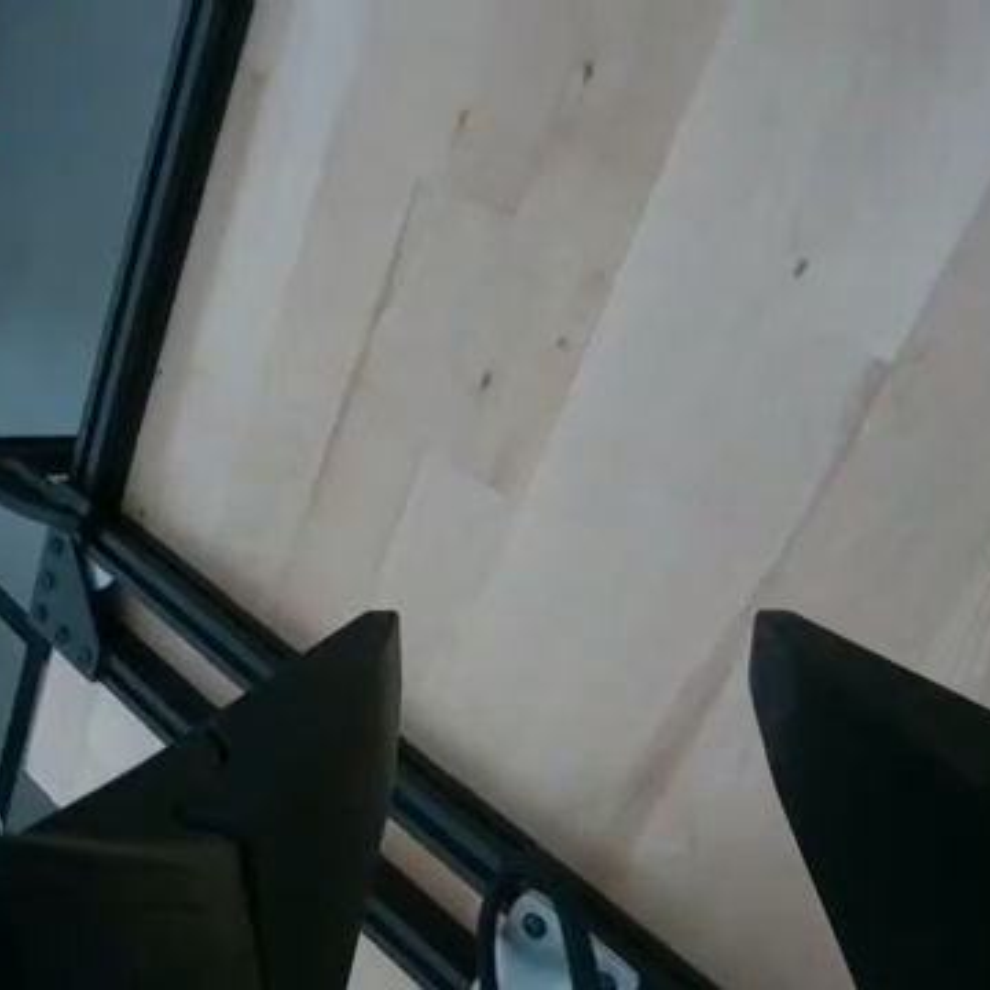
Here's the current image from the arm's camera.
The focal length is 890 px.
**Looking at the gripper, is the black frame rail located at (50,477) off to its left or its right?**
Left.

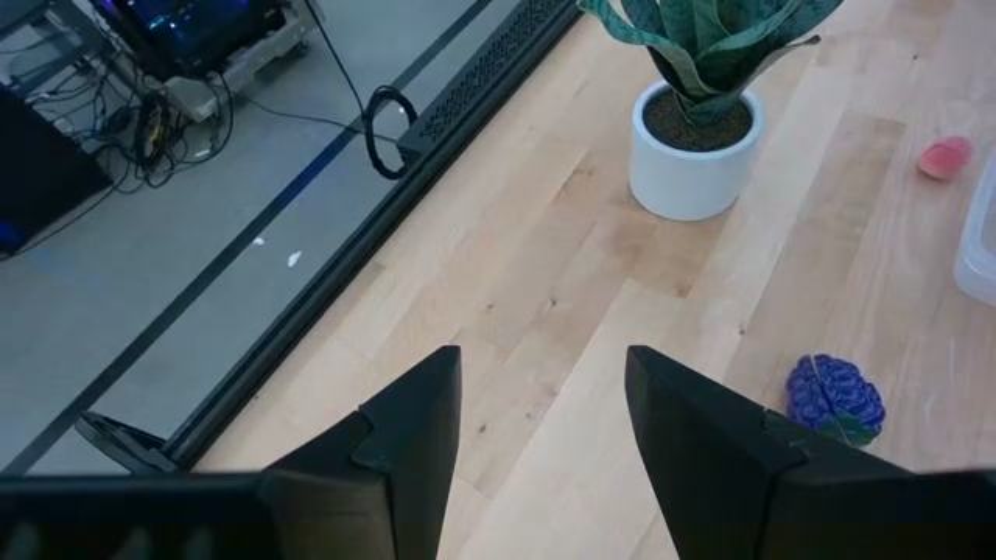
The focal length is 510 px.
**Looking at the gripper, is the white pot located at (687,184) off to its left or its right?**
Right.

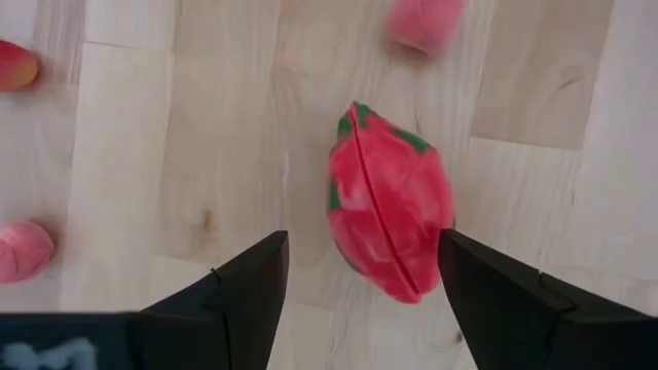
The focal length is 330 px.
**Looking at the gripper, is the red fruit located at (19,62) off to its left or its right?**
Left.

